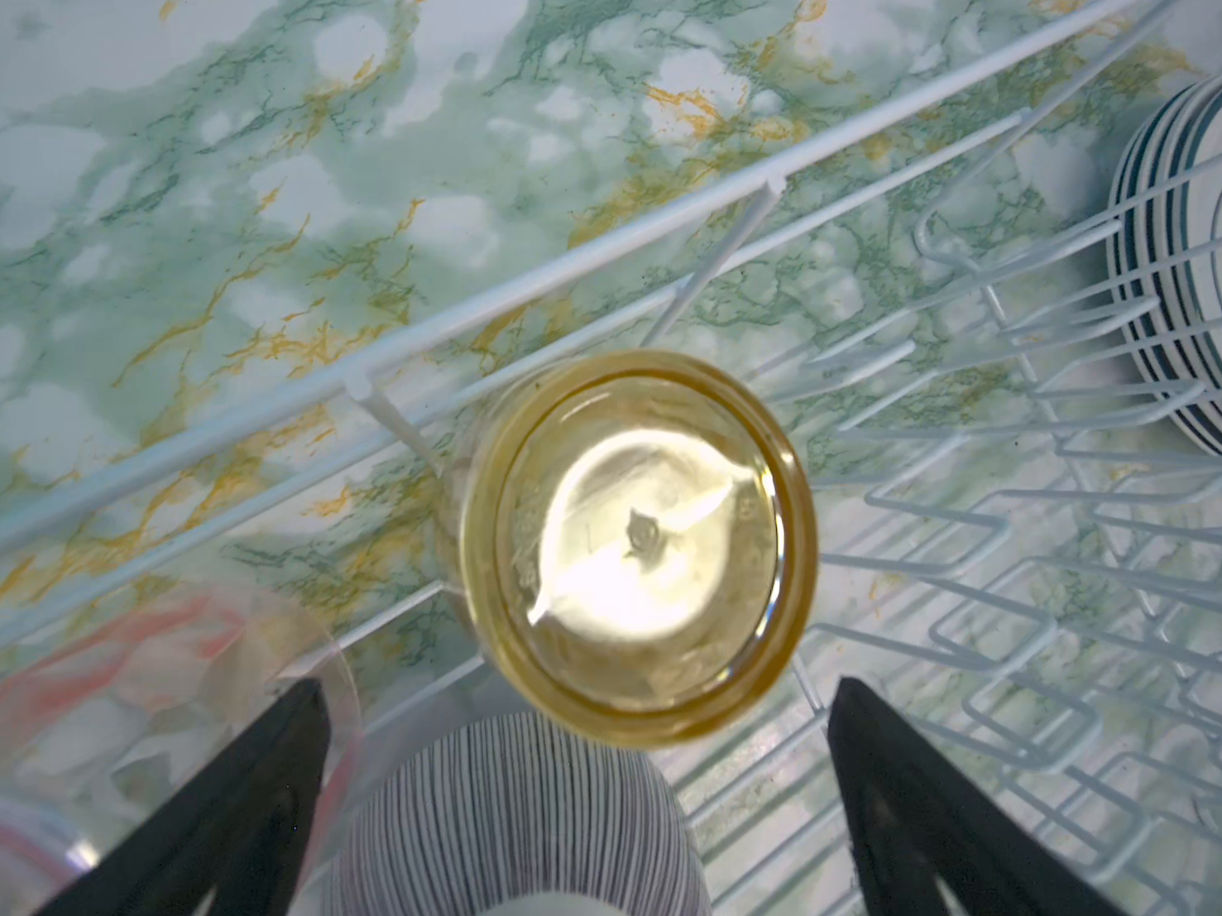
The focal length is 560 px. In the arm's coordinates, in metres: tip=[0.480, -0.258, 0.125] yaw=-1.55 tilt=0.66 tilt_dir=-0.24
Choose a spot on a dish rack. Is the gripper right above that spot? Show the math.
Dish rack: pixel (1073, 587)
Where the gripper would land: (570, 709)
Gap right in the image ~ 0.248 m
Gap up in the image ~ -0.007 m, after correcting for the viewing angle (in raw pixels, the point is above the landing spot)
Image right, in the arm's axes = (cos(yaw), sin(yaw)) = (cos(-1.55), sin(-1.55)) = (0.021, -1.000)
Image up, in the arm's axes = (-sin(yaw), cos(yaw)) = (1.000, 0.021)
Move = gap right * image right + gap up * image up = 0.248 * (0.021, -1.000) + (-0.007) * (1.000, 0.021) = (-0.002, -0.248) m
Goal = tip + move = (0.480, -0.258) + (-0.002, -0.248) = (0.478, -0.506) m
Length of the move = sqrt((-0.002)**2 + (-0.248)**2) = 0.248 m
Lined up (within 0.02 m)? 0.248 >= 0.02, so no
